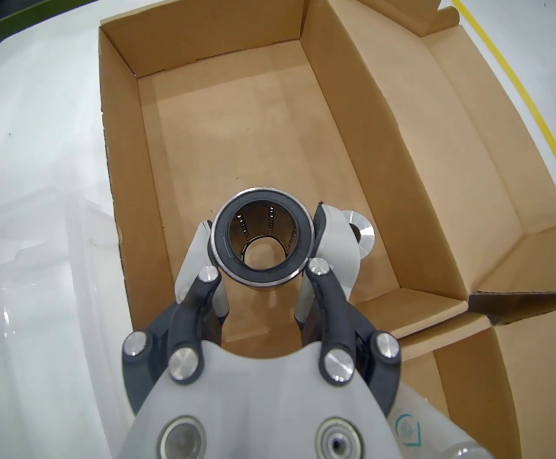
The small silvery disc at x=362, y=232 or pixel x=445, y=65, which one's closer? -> The small silvery disc at x=362, y=232 is in front.
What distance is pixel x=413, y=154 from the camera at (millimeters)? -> Roughly 145 millimeters from the viewpoint.
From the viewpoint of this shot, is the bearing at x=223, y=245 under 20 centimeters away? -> yes
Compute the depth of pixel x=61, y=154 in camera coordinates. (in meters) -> About 0.222 meters from the camera.
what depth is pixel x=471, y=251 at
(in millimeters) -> Around 135 millimeters.
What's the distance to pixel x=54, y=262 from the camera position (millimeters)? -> The camera is 196 millimeters from pixel x=54, y=262.
